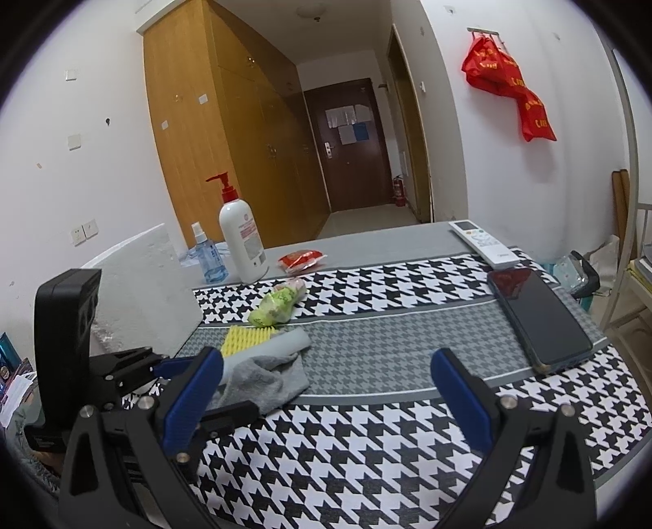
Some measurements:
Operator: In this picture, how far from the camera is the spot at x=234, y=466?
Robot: 14.3 centimeters.
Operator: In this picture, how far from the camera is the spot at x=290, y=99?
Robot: 248.0 centimeters.
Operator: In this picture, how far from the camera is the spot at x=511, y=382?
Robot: 14.9 centimeters.
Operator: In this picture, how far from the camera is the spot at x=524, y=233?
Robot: 108.7 centimeters.
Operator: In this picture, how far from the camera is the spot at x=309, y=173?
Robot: 299.0 centimeters.
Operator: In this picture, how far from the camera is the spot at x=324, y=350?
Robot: 24.6 centimeters.
